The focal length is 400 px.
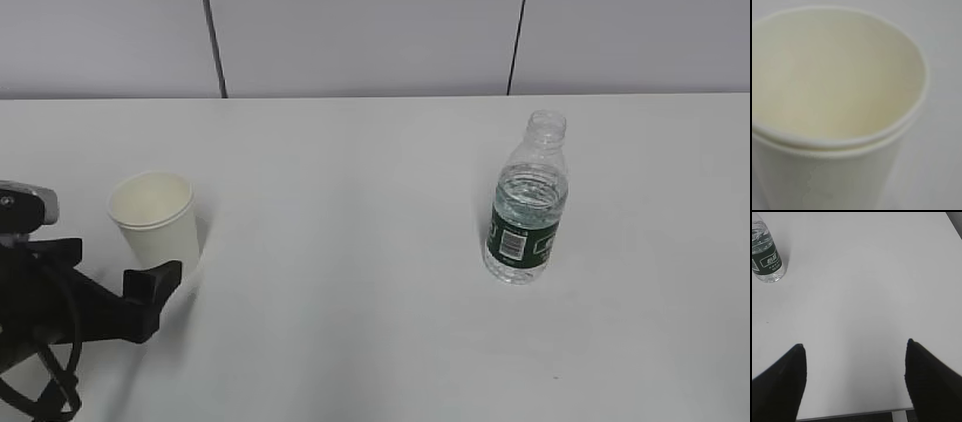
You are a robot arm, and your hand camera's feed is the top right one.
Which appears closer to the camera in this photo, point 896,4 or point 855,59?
point 855,59

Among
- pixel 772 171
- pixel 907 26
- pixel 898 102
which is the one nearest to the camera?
pixel 772 171

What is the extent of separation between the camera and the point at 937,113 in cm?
23.8

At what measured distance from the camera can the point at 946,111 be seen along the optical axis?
24.0 centimetres

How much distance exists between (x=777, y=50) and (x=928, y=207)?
0.10m

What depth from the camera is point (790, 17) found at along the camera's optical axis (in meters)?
0.16

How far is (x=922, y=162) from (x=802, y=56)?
0.285 feet

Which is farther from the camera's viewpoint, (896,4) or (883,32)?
(896,4)

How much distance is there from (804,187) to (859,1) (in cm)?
22.1

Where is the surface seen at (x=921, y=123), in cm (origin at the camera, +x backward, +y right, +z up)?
(-23.1, 3.7, -1.1)

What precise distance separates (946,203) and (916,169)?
0.076ft

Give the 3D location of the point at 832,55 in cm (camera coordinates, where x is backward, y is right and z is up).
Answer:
(-17.1, -1.1, 2.1)

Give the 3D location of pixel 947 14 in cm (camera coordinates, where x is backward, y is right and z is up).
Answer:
(-31.9, 7.0, 7.0)

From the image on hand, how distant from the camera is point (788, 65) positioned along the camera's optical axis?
16.6cm

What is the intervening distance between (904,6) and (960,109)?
11.6 cm

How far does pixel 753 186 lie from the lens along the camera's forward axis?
0.623ft

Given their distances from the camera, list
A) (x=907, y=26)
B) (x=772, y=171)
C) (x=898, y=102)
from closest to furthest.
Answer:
(x=772, y=171)
(x=898, y=102)
(x=907, y=26)

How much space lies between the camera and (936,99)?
24.6 cm

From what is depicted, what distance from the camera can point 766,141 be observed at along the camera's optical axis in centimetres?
12.0

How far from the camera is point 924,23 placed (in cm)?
30.8

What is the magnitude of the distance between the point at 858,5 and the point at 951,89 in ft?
0.36

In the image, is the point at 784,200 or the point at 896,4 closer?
the point at 784,200

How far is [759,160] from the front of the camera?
0.445ft
